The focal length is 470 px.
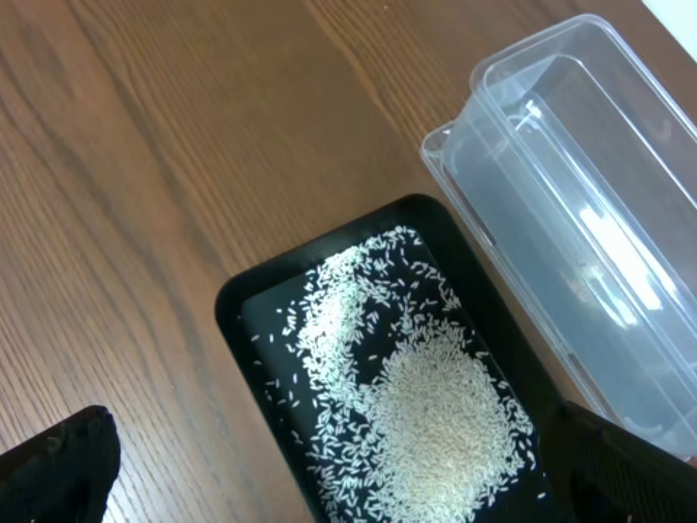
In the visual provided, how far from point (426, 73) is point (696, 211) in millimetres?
251

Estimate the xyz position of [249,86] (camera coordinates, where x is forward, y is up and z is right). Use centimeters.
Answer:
(40.7, 15.2, -8.7)

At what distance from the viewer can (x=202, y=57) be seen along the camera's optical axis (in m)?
0.407

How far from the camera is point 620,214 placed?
429 mm

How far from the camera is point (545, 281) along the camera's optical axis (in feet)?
1.235

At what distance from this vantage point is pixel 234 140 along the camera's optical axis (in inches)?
15.29

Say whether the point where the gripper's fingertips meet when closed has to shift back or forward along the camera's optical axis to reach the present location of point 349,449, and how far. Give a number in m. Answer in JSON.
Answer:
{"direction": "forward", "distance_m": 0.237}

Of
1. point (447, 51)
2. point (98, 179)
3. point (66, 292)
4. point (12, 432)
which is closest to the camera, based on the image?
point (12, 432)

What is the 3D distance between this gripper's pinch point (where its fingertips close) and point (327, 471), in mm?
256

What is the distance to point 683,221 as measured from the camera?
0.387 metres

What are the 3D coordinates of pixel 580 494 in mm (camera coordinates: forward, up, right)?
(81, -40, 39)

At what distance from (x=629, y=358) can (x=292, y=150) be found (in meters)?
0.298

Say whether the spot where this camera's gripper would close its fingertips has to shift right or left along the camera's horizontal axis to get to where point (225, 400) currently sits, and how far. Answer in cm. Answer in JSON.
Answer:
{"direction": "left", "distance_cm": 8.1}

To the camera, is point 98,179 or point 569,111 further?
point 569,111

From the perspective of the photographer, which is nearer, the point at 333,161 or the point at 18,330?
the point at 18,330

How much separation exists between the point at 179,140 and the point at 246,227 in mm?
93

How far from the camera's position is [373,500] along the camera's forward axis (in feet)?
1.068

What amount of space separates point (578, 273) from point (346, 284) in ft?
0.543

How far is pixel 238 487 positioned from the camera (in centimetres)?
31.2

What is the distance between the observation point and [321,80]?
0.423m

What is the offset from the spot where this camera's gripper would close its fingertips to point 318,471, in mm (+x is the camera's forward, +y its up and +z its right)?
(230, -111, -16)

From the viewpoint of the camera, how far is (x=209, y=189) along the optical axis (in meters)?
0.371

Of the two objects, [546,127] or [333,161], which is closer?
[333,161]

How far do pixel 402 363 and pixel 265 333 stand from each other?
4.16 inches

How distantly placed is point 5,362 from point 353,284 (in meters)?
0.250

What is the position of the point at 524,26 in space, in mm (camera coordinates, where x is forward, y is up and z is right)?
(492, 242, 181)

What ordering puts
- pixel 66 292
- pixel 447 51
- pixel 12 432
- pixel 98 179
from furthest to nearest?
1. pixel 447 51
2. pixel 98 179
3. pixel 66 292
4. pixel 12 432
